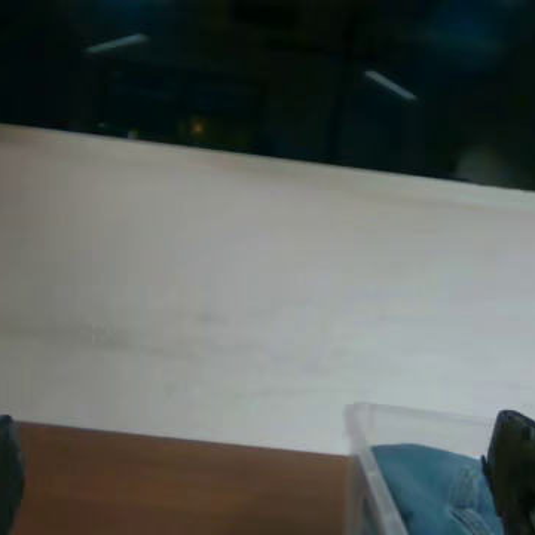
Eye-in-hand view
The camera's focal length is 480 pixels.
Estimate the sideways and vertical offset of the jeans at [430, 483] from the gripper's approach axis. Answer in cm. right 14 cm; down 26 cm
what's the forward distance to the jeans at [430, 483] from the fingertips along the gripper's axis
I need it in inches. 8 in
